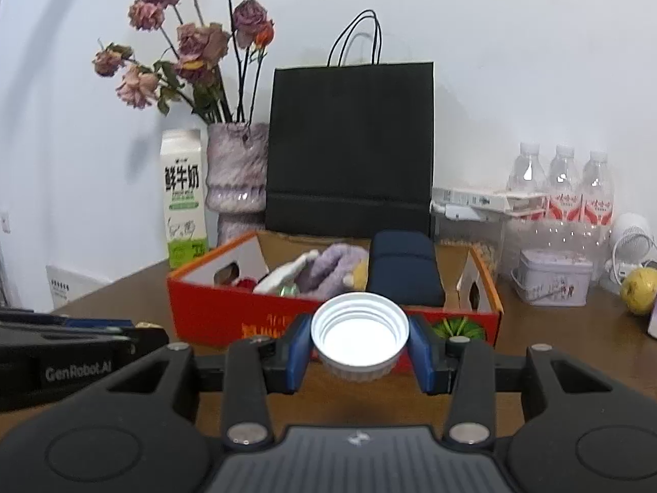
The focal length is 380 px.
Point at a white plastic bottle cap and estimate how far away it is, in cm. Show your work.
Position in the image: (358, 334)
Endpoints: (315, 312), (399, 356)
Size in the image = sqrt((399 - 315)^2 + (356 - 312)^2) = 95 px
Real size ≈ 3.6 cm
Depth = focal length * real size / size in the image = 380 * 3.6 / 95 = 14.4 cm
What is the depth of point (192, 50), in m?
0.46
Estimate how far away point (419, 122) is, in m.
0.50
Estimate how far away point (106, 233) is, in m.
0.85
